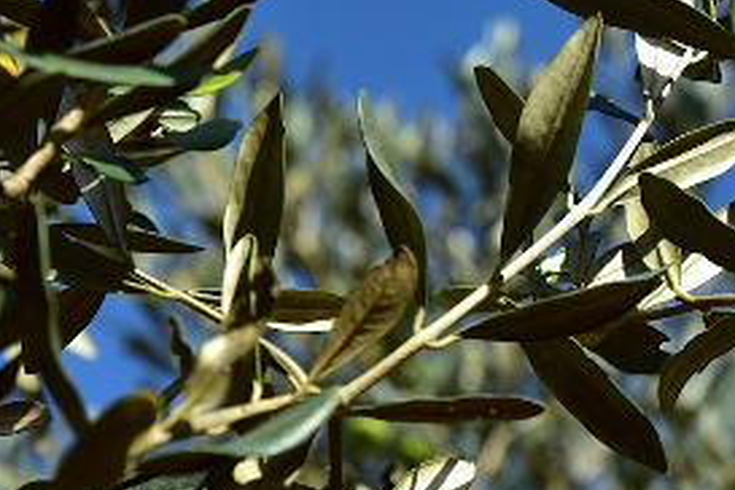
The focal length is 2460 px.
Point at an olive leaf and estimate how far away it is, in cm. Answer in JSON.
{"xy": [547, 135], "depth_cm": 53.8}
